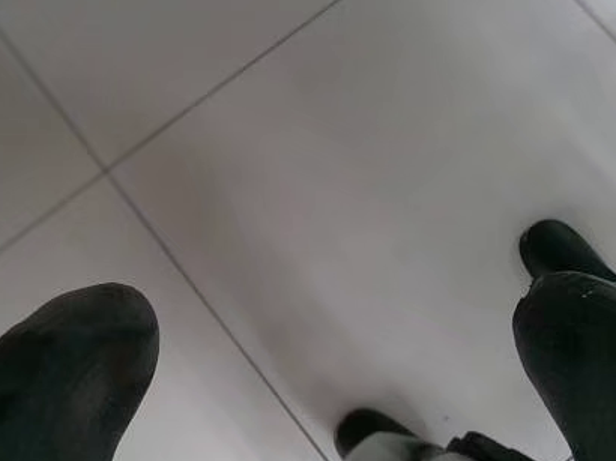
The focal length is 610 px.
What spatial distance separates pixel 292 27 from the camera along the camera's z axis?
0.753 metres

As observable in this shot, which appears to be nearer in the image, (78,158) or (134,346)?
(134,346)

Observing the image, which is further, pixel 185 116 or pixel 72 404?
pixel 185 116

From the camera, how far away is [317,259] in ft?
2.182

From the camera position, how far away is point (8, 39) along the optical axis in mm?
796

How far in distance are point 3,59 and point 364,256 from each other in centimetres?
51.9

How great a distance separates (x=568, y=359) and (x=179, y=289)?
0.594 meters

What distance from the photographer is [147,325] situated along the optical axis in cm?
9.3

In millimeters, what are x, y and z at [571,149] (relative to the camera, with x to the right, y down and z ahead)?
(296, -90, 708)

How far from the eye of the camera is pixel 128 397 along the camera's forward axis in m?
0.086

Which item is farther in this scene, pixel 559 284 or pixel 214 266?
pixel 214 266

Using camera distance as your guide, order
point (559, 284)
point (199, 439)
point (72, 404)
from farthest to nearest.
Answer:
point (199, 439), point (559, 284), point (72, 404)

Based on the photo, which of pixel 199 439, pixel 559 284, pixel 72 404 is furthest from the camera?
pixel 199 439

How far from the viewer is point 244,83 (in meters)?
0.734

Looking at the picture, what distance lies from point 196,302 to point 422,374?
250mm

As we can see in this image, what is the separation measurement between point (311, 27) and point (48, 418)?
0.750 m

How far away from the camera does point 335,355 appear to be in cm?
63.6

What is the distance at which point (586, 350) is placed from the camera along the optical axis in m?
0.081

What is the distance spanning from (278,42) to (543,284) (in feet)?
2.291

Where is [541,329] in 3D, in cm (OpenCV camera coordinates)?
(3.5, 1.5, 9.4)

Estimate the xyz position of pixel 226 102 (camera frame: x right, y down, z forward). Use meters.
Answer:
(-0.096, -0.148, 0.723)

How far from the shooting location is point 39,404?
63 millimetres

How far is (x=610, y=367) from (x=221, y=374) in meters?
0.587
